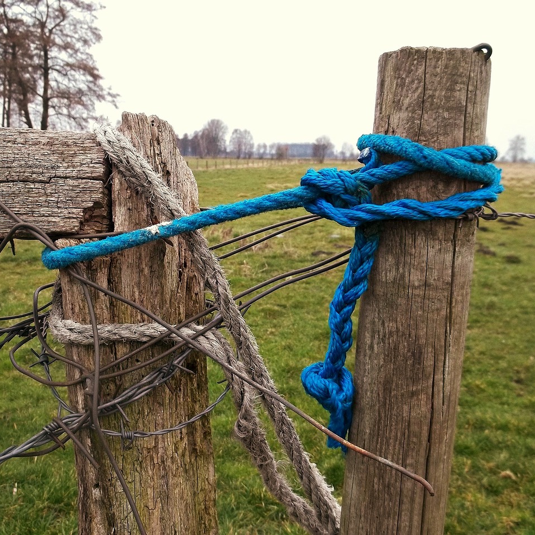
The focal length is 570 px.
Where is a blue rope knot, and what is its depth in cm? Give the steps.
Pixel: (346, 213)
Edge pixels: (46, 266), (499, 177)
Size in pixels = √((499 - 46)² + (266 - 177)²) = 462 px
True size ≈ 43.0 cm
Distance = focal length · true size / size in pixels = 570 · 43.0 / 462 = 53.1 cm
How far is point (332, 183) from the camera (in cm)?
52.5
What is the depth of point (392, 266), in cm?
52.7
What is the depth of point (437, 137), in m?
0.524
